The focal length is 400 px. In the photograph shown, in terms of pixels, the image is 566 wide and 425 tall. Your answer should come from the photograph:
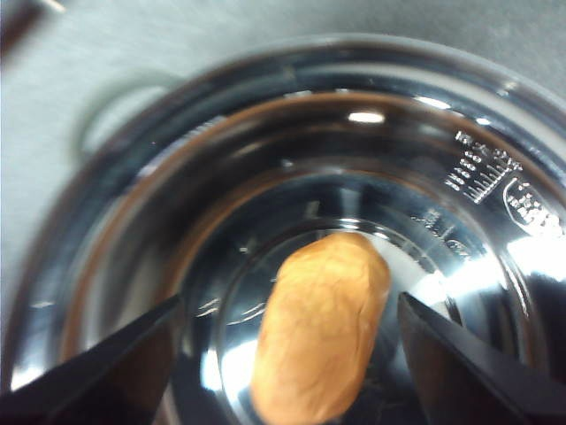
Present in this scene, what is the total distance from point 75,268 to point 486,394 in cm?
15.2

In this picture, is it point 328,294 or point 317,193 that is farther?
point 317,193

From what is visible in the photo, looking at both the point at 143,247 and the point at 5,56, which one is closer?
the point at 143,247

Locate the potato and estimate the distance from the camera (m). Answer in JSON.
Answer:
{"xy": [323, 323], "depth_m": 0.155}

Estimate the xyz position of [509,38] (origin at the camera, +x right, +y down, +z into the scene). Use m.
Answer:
(0.161, -0.127, 0.296)

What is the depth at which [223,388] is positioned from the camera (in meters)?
0.221

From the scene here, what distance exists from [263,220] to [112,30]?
245 mm

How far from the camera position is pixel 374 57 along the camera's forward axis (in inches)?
5.92

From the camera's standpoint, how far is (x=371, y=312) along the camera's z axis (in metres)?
0.163

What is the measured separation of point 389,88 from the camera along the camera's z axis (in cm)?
15.7

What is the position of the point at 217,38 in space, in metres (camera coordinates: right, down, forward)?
(-0.061, -0.143, 0.332)

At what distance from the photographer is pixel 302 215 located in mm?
235

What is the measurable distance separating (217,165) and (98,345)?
11.6cm

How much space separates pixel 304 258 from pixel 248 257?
72 mm

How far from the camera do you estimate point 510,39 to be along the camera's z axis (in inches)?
11.63

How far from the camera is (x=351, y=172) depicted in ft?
0.685

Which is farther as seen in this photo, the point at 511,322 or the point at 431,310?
the point at 511,322

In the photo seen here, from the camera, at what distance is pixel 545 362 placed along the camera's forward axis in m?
0.167
